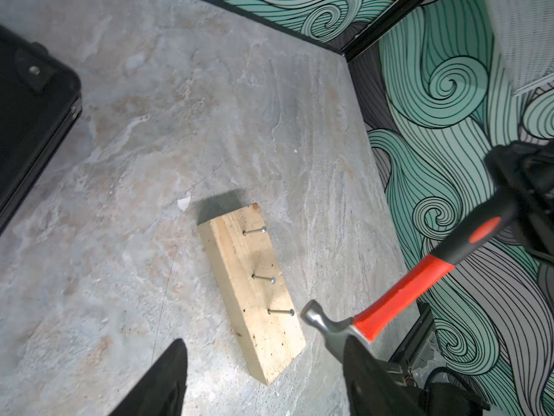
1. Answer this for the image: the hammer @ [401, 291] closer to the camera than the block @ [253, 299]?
Yes
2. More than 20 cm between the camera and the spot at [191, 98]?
Yes
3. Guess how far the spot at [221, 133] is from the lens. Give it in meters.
0.356 m
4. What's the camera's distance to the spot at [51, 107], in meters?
0.188 m
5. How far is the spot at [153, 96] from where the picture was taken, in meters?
0.300 m
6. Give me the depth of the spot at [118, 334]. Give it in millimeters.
225 mm
